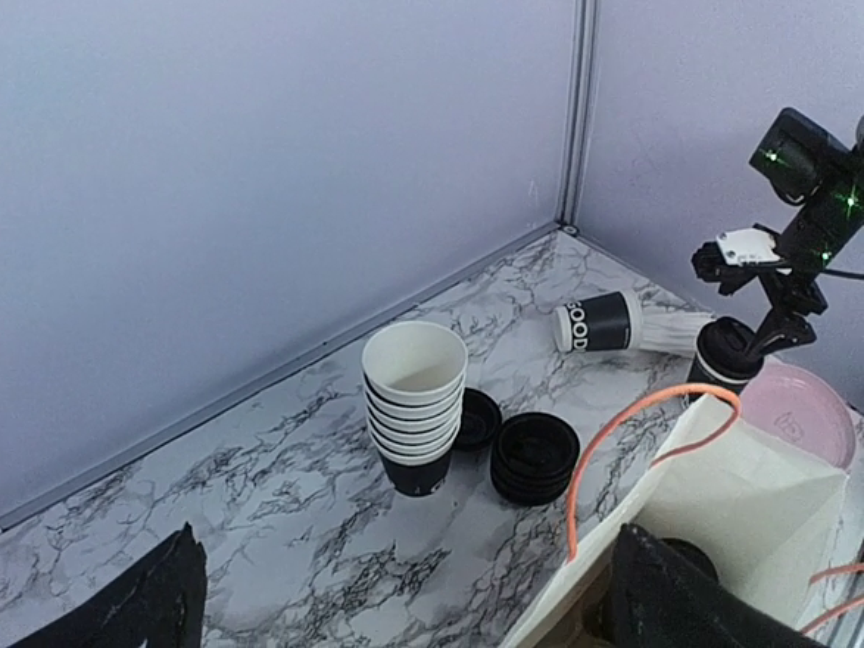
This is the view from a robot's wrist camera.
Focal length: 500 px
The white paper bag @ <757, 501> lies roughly 32.2cm from the fingertips.
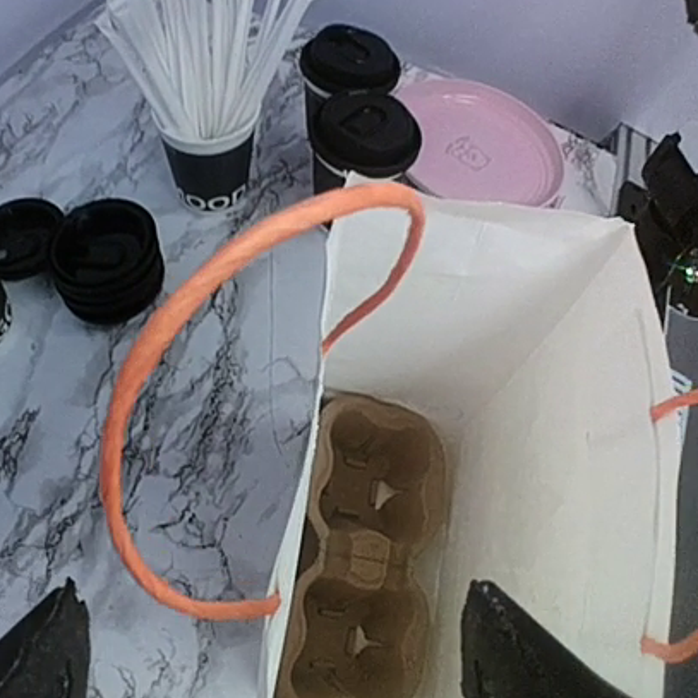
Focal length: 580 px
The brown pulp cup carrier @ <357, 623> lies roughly 29.5cm from the fingertips.
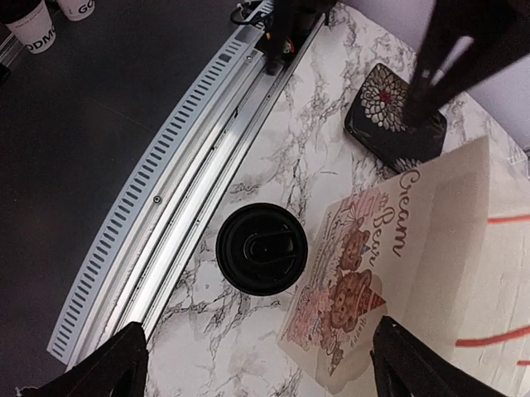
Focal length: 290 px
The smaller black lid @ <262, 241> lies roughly 16.5cm from the fingertips.
